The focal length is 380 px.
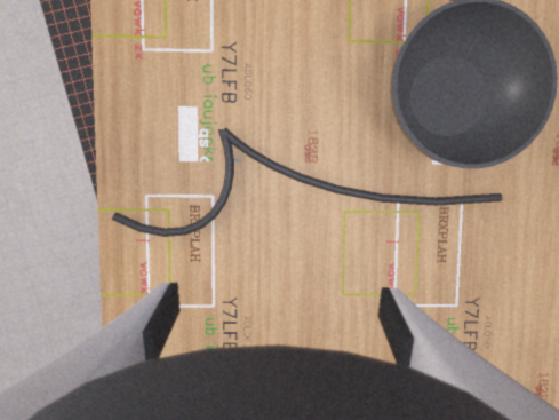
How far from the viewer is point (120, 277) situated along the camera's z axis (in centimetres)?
28.6

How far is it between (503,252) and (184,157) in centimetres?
25.5

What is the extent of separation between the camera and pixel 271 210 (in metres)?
0.283

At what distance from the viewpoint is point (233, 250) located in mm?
285

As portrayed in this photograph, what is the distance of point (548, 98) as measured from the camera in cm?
24.1

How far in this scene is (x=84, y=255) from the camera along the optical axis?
3.584 ft

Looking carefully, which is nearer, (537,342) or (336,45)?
(336,45)

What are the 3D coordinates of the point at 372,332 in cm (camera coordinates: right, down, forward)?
(7.2, 9.6, 29.4)

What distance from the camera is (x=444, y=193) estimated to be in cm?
28.5

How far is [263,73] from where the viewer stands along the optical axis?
0.274m

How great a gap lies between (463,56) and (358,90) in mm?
79

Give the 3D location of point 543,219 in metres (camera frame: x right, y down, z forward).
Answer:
(0.204, 0.007, 0.288)

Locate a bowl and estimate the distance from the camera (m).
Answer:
(473, 82), 0.273 m

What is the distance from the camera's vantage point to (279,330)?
11.50 inches

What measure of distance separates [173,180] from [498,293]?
0.874 feet

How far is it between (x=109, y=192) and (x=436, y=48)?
25.9 centimetres

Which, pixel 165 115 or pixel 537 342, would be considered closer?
pixel 165 115
